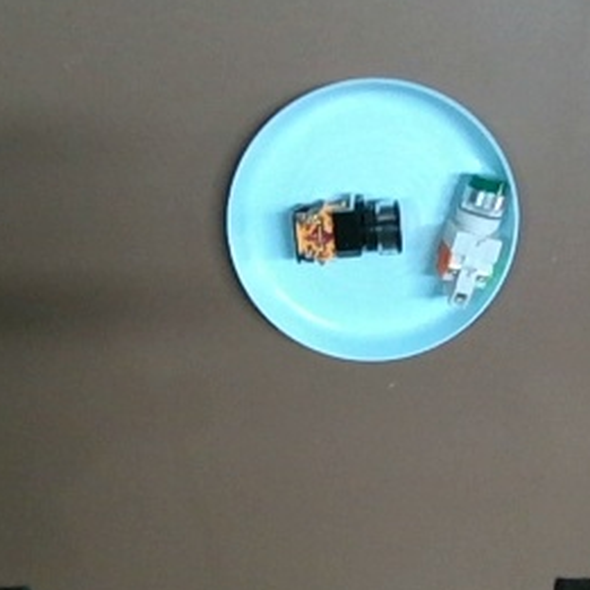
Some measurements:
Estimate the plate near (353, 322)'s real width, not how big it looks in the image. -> about 0.187 m
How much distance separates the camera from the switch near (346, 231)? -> about 0.546 m
